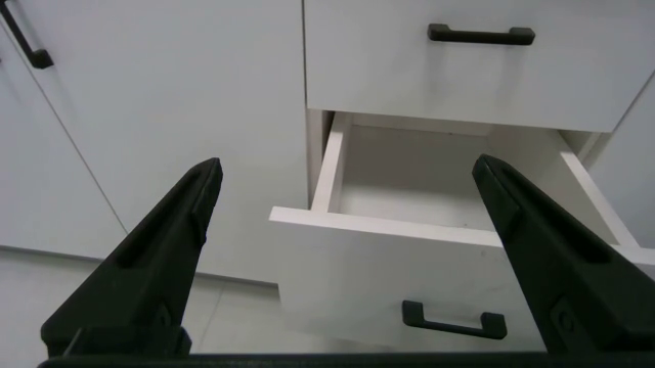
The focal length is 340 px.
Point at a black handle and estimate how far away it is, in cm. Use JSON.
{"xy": [481, 35], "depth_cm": 32.9}
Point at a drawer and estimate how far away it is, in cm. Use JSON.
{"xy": [410, 276], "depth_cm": 32.3}
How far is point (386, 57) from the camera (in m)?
0.38
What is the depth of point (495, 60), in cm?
36.3
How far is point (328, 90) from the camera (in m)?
0.41
